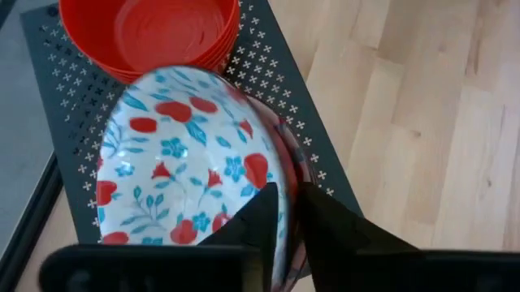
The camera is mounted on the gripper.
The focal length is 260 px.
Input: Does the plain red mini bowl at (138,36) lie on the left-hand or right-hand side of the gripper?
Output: Left
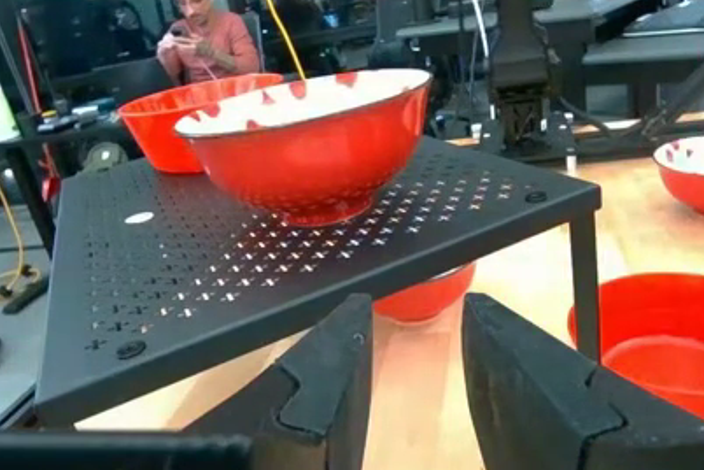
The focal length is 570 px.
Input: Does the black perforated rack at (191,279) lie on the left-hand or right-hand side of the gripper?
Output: Left
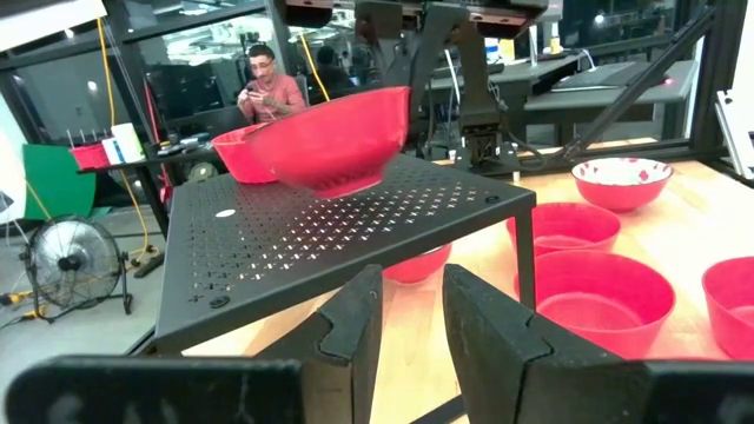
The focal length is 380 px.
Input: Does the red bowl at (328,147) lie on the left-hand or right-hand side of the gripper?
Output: Left
